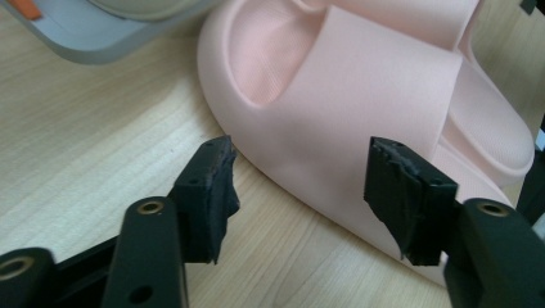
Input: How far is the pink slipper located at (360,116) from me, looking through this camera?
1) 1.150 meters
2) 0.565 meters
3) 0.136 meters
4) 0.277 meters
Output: 3)
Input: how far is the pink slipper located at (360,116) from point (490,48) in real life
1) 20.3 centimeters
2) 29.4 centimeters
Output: 2)
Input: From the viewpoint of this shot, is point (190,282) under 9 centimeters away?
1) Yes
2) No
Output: 2)
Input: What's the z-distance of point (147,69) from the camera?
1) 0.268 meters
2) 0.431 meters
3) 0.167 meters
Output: 3)
